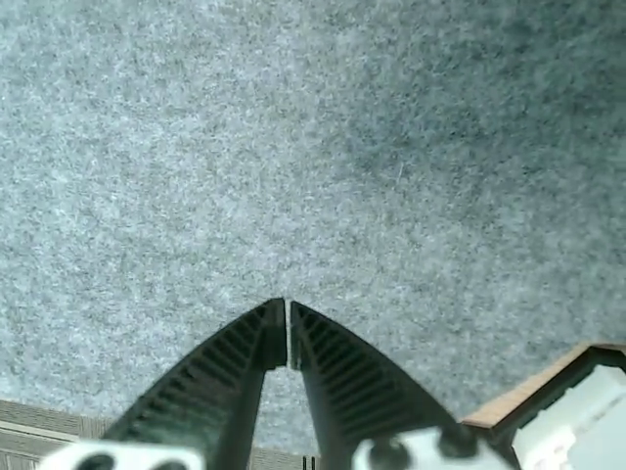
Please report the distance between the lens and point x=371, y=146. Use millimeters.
approximately 171 mm
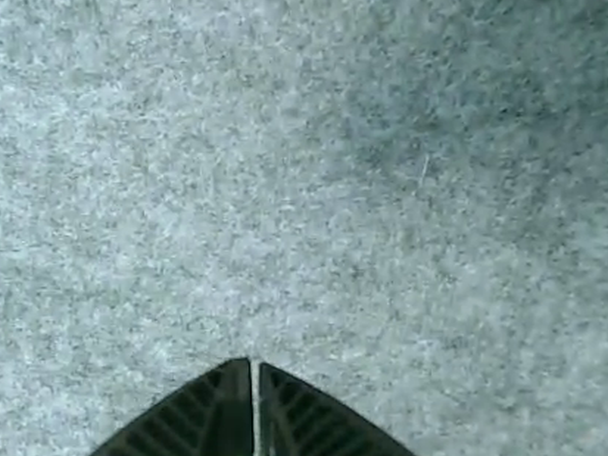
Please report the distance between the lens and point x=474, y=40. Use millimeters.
approximately 165 mm
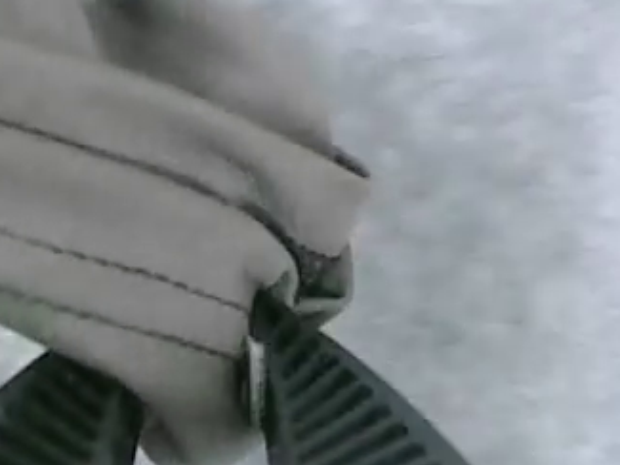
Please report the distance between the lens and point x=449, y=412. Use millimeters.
approximately 296 mm
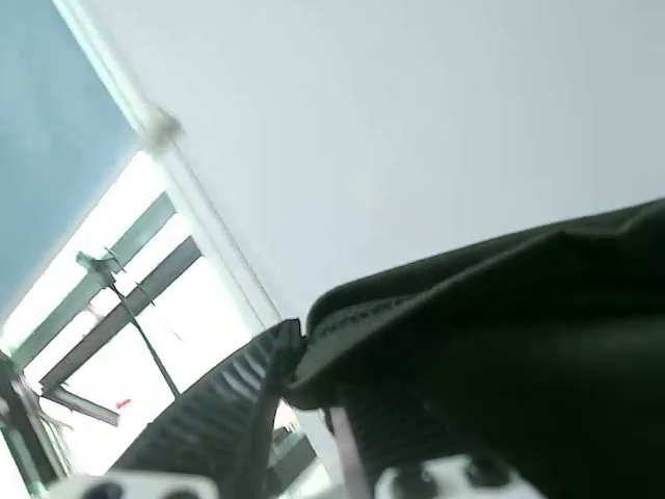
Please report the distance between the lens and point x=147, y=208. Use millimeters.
approximately 3512 mm
